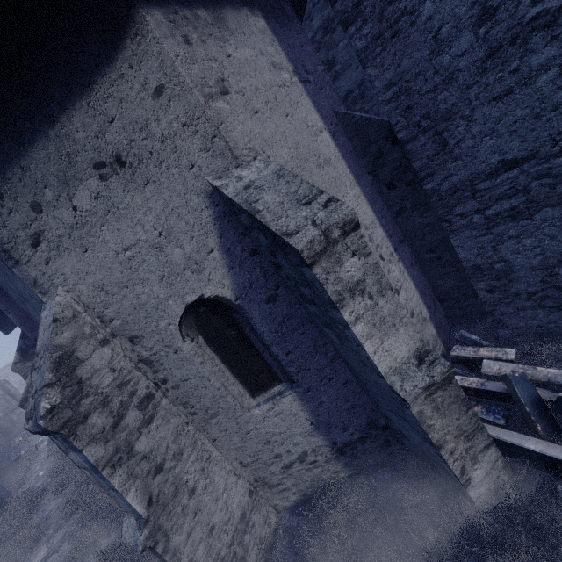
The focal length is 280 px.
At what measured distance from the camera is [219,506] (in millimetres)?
4207

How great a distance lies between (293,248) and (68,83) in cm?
307

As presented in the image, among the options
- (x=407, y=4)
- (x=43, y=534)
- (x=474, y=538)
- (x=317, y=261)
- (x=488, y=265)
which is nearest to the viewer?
(x=317, y=261)

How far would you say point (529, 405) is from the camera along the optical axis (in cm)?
362

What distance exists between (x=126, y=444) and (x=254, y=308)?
237 cm

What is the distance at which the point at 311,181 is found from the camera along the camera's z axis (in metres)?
3.98

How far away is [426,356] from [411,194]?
10.4ft

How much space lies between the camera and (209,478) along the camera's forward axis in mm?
4254

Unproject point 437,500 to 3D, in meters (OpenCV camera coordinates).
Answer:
(1.93, 2.70, 3.46)

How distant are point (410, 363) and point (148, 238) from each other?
3.42 meters

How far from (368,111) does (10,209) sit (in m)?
6.83

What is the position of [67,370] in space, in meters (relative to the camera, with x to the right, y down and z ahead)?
(-2.59, 1.08, 3.41)

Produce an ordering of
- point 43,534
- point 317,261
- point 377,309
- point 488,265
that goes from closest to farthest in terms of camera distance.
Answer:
point 317,261
point 377,309
point 488,265
point 43,534

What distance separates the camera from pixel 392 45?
363cm

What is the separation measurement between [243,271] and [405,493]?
3.70 meters

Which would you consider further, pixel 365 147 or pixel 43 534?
pixel 43 534

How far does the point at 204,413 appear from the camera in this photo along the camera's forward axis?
441 cm

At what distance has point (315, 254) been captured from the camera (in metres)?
2.60

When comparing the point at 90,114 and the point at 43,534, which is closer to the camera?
the point at 90,114

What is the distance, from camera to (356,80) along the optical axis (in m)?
6.23

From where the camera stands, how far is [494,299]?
15.8 feet

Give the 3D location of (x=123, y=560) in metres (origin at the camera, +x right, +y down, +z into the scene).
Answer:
(-3.27, 5.80, 5.83)

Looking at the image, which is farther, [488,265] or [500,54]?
[488,265]
